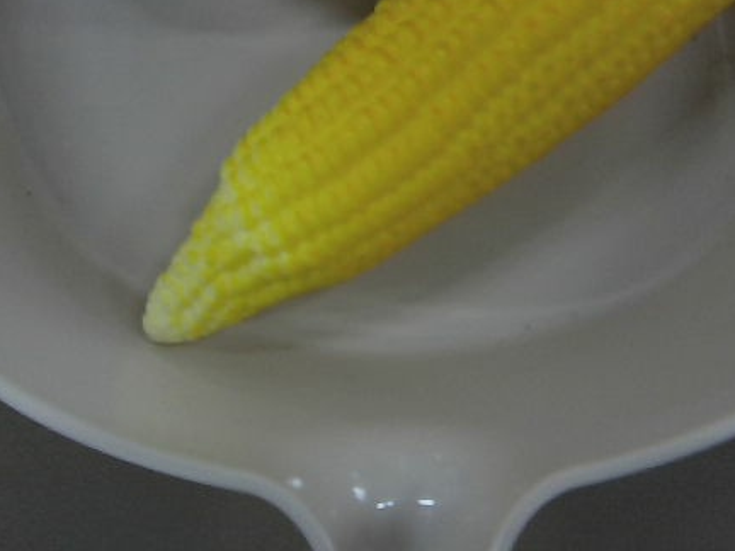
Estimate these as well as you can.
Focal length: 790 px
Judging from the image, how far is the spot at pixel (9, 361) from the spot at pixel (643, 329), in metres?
~0.13 metres
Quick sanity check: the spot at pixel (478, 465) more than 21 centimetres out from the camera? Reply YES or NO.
NO
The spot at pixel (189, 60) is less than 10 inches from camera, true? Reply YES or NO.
YES
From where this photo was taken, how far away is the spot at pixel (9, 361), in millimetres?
~137 millimetres
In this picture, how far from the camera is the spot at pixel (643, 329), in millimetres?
~178 millimetres
